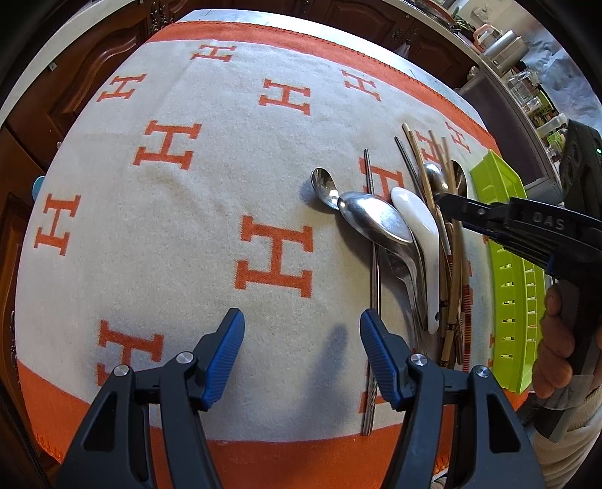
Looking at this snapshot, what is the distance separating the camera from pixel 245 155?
0.488 feet

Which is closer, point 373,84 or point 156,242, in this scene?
point 156,242

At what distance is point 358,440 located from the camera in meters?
0.123

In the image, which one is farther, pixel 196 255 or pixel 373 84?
pixel 373 84

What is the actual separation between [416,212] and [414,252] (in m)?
0.037

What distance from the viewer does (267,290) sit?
13.2 cm

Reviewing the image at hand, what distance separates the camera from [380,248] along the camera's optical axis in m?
0.160

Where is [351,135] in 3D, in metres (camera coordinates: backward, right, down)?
(-0.182, 0.046, -0.106)

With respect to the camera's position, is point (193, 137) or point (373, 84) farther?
point (373, 84)

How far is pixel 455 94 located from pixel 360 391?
1.955ft

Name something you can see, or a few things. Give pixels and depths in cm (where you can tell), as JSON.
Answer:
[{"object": "white ceramic spoon", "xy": [417, 225], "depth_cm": 15.4}, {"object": "metal chopstick", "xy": [374, 278], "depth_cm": 15.2}, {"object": "green basket", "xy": [508, 263]}]

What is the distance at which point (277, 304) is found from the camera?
13.2cm

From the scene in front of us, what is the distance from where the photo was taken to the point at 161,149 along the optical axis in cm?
13.2

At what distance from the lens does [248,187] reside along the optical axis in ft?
0.471

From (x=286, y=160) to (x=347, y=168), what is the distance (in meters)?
0.049

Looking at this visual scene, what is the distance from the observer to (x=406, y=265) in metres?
0.142

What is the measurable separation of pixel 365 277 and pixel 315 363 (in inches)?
2.58

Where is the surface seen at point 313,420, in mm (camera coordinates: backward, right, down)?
(-120, 9, 105)
